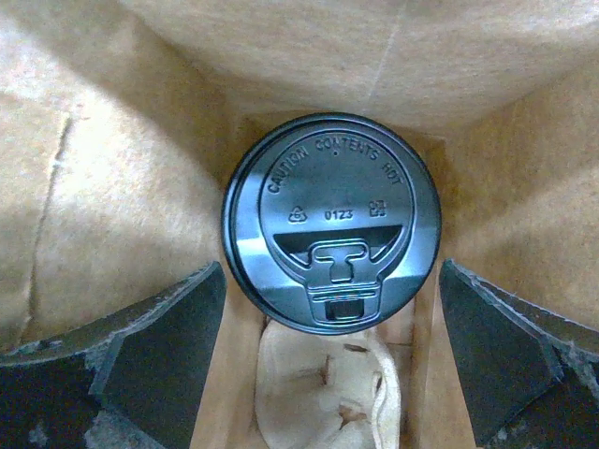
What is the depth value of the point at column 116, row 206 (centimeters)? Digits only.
10.9

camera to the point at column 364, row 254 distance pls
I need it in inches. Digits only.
6.0

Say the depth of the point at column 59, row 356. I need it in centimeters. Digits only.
6.8

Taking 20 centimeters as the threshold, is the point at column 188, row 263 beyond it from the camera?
no

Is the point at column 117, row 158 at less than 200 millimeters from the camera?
yes

